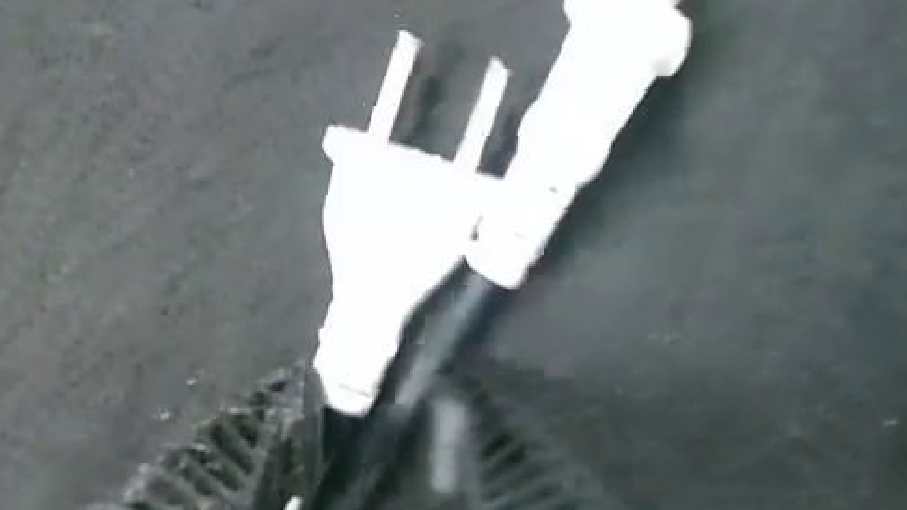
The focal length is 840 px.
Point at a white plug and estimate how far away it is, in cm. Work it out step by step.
Location: (405, 205)
Endpoints: (325, 218), (472, 234)
Apparent size = √((472 − 325)² + (234 − 218)²) = 148 px
True size ≈ 2.1 cm
Distance from the camera = focal length × true size ÷ apparent size = 840 × 2.1 ÷ 148 = 11.9 cm
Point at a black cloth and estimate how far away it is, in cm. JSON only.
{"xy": [82, 51], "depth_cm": 12.1}
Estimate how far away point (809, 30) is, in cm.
10.8
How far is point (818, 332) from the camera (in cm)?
11.0
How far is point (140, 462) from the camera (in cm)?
12.4
